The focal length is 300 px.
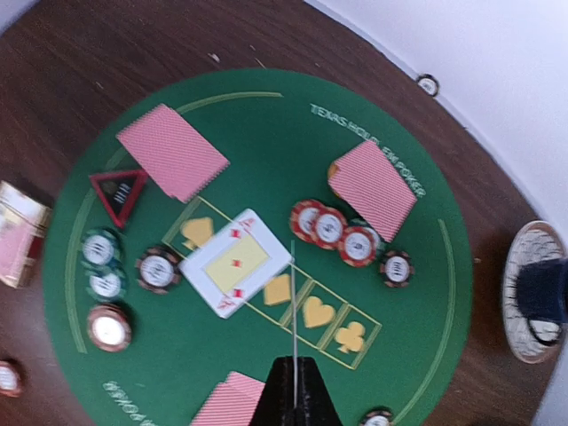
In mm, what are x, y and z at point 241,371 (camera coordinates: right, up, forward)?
(-44, -150, 253)

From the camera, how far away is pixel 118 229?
25.6 centimetres

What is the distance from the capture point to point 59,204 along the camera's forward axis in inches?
9.73

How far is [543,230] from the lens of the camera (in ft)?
1.107

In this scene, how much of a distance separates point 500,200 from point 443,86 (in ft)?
0.621

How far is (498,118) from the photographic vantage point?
1.171ft

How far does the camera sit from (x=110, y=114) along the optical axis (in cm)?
28.0

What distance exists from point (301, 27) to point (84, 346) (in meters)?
0.455

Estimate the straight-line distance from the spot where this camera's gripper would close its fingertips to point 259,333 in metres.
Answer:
0.185

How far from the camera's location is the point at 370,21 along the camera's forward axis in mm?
370

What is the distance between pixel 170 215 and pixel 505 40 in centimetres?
43.4

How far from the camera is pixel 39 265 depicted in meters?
0.232

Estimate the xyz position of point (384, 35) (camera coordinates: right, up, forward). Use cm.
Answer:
(14.1, 25.6, 37.5)

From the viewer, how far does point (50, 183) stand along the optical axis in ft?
0.823

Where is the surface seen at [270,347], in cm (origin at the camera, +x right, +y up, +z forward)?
(-1.7, -12.8, 26.3)

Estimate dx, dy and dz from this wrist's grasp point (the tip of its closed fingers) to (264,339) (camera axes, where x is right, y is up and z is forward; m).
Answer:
(-0.024, -0.066, 0.172)

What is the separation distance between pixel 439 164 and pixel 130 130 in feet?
1.200

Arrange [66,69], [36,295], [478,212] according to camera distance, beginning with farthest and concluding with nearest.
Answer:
[478,212] → [66,69] → [36,295]

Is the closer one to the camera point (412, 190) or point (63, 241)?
point (63, 241)

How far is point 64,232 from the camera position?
0.243 meters

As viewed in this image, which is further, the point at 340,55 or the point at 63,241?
the point at 340,55

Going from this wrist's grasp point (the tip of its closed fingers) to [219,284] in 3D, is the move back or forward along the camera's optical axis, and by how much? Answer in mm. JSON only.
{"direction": "forward", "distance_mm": 175}

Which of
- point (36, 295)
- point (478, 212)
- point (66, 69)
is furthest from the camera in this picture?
point (478, 212)

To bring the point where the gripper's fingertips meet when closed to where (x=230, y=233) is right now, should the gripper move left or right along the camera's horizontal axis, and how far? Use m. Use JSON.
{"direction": "left", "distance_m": 0.056}

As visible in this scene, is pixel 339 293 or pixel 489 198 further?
pixel 489 198

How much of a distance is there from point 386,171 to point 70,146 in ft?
1.159

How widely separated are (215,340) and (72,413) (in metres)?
0.187
